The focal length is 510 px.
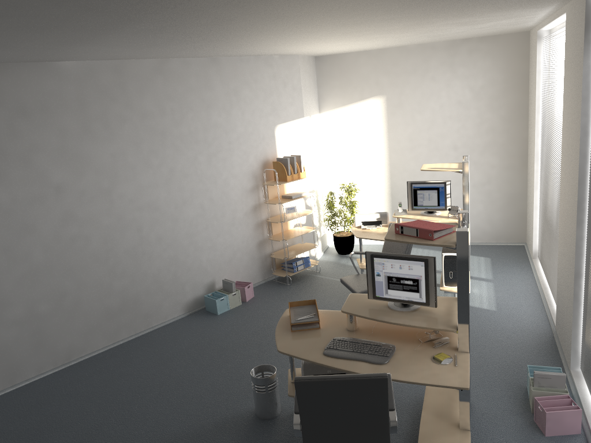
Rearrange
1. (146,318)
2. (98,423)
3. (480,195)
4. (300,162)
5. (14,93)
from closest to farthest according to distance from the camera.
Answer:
1. (98,423)
2. (14,93)
3. (146,318)
4. (300,162)
5. (480,195)

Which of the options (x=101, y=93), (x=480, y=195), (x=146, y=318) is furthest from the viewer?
(x=480, y=195)

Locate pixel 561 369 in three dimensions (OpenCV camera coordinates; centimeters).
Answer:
(209, 116, 403)

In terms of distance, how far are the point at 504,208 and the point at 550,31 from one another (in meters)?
2.53

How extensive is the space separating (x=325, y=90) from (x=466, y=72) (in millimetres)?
2069

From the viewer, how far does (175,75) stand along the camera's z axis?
5.77 metres

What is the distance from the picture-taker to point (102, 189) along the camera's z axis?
17.5 feet

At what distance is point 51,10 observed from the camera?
2474 mm

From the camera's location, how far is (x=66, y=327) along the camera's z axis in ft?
17.1

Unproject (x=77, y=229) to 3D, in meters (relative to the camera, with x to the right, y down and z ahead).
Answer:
(-2.21, 0.08, 5.18)

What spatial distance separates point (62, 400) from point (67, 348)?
734 mm

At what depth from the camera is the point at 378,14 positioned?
12.3 ft

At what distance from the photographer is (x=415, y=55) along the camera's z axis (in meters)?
7.35

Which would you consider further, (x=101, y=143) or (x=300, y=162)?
(x=300, y=162)

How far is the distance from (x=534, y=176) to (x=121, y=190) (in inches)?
199

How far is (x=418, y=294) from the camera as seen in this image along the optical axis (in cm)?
364

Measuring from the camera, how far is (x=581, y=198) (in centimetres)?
389

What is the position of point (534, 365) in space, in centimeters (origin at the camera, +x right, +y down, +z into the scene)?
(192, 116, 411)

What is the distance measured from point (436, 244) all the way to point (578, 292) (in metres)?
1.63

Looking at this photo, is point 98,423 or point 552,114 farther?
point 552,114

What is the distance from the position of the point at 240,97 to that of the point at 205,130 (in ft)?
2.23

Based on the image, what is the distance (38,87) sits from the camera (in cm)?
479

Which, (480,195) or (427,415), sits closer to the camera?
(427,415)
